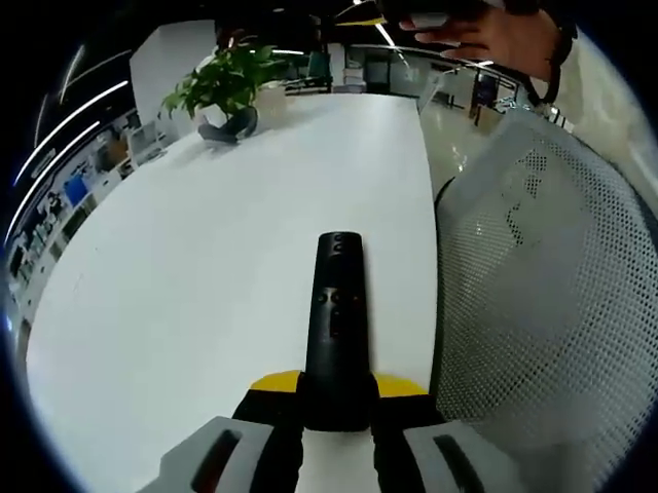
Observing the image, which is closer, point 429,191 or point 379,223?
point 379,223

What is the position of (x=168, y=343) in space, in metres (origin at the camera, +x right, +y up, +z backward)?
(-0.149, -0.070, -0.135)

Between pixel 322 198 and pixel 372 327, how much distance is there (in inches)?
6.48

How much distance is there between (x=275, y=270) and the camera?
0.182 m

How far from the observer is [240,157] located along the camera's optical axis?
1.231 feet

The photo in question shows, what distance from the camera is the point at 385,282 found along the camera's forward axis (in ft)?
0.557

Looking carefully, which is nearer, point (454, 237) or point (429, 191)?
point (454, 237)

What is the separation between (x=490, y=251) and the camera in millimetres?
140

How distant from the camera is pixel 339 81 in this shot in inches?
176.18

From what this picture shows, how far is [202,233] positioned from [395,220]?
0.224 meters

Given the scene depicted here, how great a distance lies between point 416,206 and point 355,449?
0.238 meters

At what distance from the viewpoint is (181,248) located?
20.9 cm

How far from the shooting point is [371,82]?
14.989 ft

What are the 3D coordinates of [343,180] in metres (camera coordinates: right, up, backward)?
(0.006, 0.111, -0.276)

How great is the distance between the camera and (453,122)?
3121mm

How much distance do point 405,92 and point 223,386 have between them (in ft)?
24.252

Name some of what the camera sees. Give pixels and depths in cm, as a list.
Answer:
- remote control [337,324]: 12.3 cm
- white table [185,309]: 15.7 cm

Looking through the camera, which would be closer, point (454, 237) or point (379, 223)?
point (454, 237)
